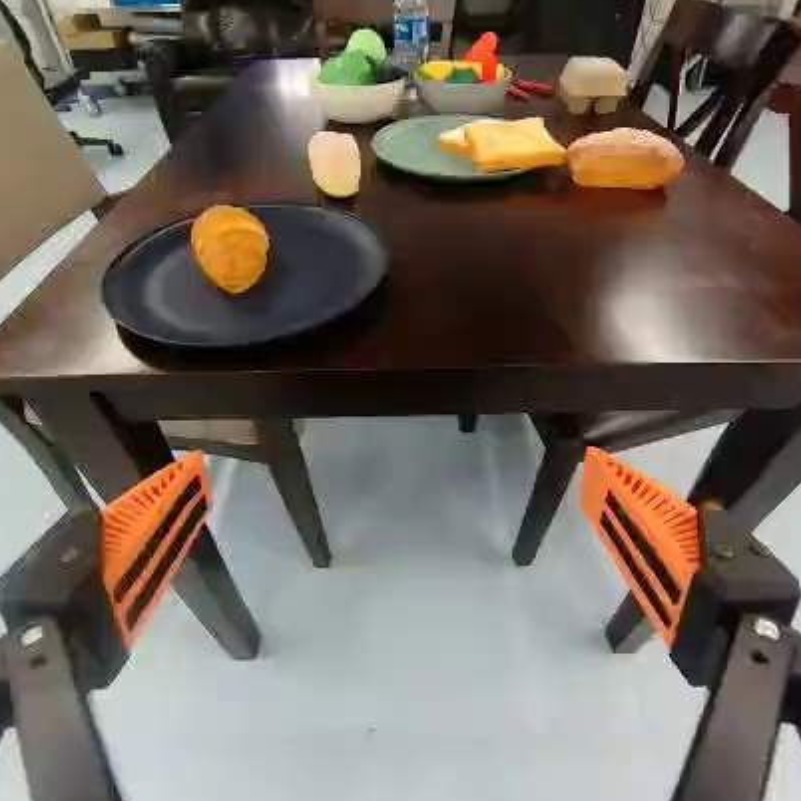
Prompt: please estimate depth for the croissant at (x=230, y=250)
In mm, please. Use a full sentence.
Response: The camera is separated from the croissant at (x=230, y=250) by 406 millimetres.

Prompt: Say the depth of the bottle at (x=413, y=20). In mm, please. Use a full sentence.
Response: The depth of the bottle at (x=413, y=20) is 775 millimetres.

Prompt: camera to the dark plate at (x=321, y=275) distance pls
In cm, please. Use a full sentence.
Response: The range from the camera to the dark plate at (x=321, y=275) is 43.3 centimetres.

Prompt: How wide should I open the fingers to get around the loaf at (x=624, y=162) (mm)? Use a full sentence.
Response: The width of the loaf at (x=624, y=162) is 69 millimetres.

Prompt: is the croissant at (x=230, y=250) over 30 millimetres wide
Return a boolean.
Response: True

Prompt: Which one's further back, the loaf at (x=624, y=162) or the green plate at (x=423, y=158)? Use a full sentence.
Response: Of the loaf at (x=624, y=162) and the green plate at (x=423, y=158), the one with the larger depth is the green plate.

